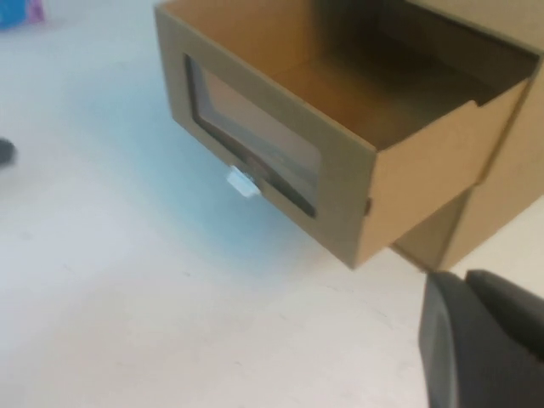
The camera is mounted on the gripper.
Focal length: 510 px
Input: I need to know: is the point at (x=159, y=269) over 110 cm from the camera?
Output: No.
Input: Depth order question: does the sleeve near (x=511, y=187) come after the shoe box near (x=340, y=144) going away from the camera?
Output: Yes.
Input: Check if the point at (x=36, y=258) is closer to camera than the point at (x=139, y=350).
Output: No.
Input: Find the depth of the table near (x=127, y=280). Give it in cm.
Output: 57.5 cm.
Input: closest to cam between the point at (x=165, y=196) and the point at (x=181, y=314)?
Output: The point at (x=181, y=314).
